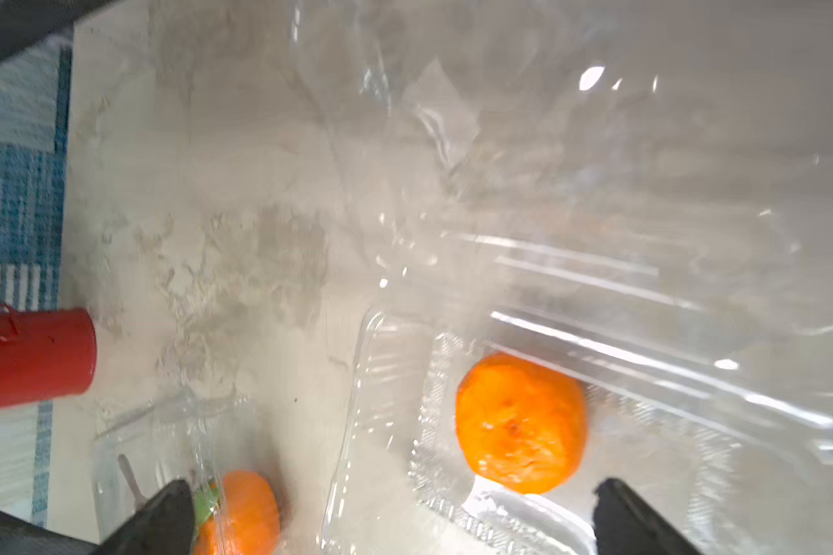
fingertip approach distance the orange at (x=523, y=420) (centimetres):
7.4
side shift to align with the orange at (x=523, y=420) (centimetres):
5.3 right
